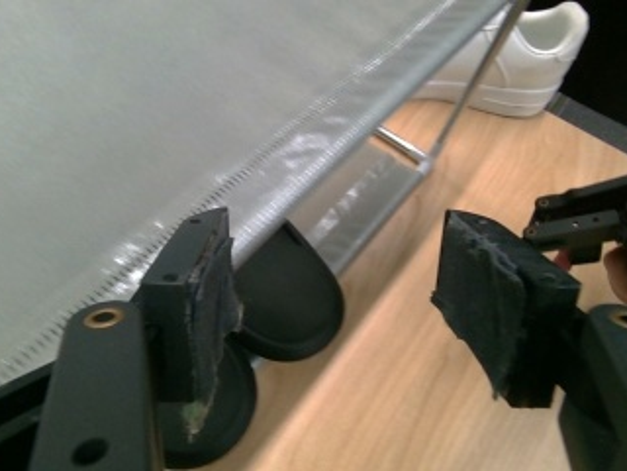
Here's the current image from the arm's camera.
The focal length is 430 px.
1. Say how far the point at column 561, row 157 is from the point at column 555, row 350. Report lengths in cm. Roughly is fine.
46 cm
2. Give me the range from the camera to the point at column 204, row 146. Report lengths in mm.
166 mm
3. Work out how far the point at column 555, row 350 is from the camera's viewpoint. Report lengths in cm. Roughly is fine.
8 cm
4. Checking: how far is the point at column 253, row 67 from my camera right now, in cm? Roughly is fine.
19 cm
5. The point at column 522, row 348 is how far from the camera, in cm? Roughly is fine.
8 cm
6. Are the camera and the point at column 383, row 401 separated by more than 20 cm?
Yes
